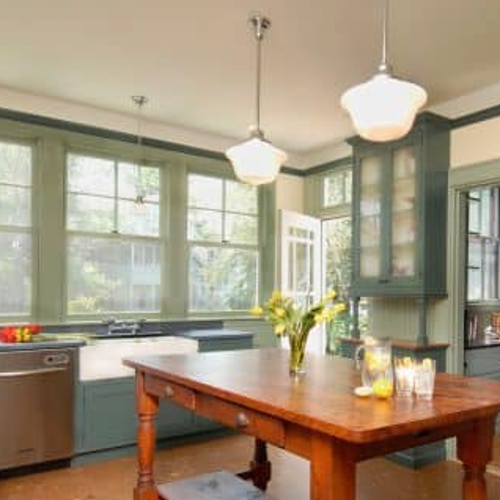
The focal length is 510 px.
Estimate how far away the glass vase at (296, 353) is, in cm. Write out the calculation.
Edges: (298, 332), (297, 374)
Actual size ≈ 20.1 cm
Size in pixels = sqrt((298 - 297)^2 + (374 - 332)^2) = 42 px
Distance = focal length * actual size / size in pixels = 510 * 20.1 / 42 = 244.1 cm
